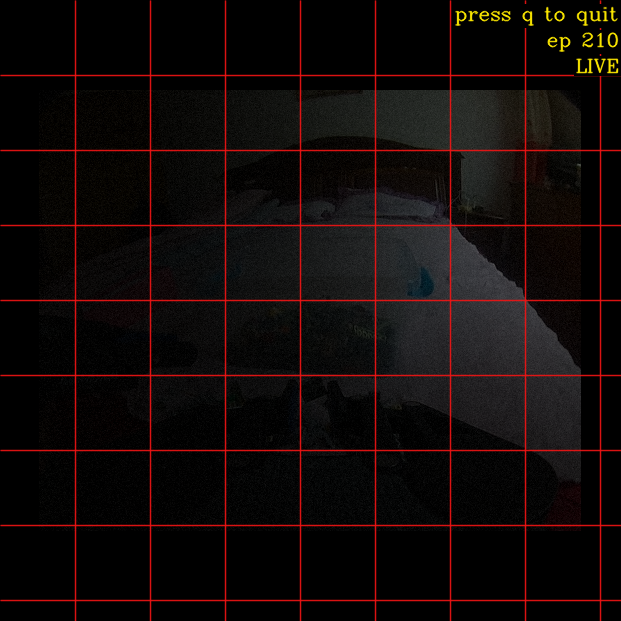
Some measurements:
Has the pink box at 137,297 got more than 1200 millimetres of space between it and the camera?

No

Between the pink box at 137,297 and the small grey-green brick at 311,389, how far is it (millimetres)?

613

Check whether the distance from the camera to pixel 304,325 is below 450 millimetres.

Yes

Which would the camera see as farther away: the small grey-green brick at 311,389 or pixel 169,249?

pixel 169,249

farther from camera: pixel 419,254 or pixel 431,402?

pixel 419,254

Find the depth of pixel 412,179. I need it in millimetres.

1588

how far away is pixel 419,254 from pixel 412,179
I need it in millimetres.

1266

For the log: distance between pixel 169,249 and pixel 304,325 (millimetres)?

1085

